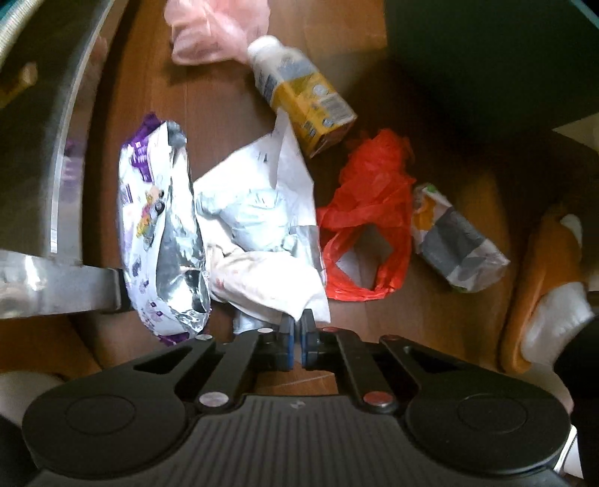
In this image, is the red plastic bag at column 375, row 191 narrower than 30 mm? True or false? false
